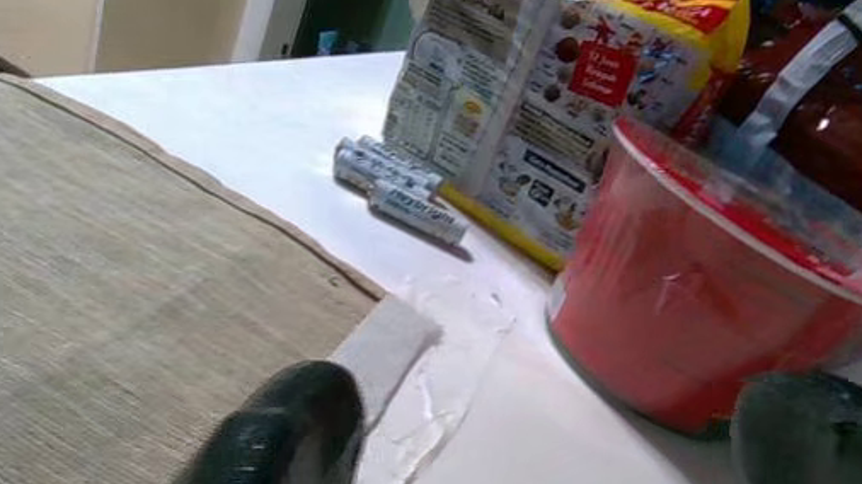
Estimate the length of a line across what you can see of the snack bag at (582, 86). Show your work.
Real size ≈ 15.1 cm
Edge pixels: (416, 29), (700, 127)
Size in pixels = √((700 − 416)² + (127 − 29)²) = 300 px
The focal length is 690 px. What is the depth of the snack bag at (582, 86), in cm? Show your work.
Distance = focal length × real size / size in pixels = 690 × 15.1 / 300 = 34.7 cm
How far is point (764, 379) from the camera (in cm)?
9.7
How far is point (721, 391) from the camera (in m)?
0.264
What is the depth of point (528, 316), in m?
0.305
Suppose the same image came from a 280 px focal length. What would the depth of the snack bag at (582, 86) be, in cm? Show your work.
Distance = focal length × real size / size in pixels = 280 × 15.1 / 300 = 14.1 cm
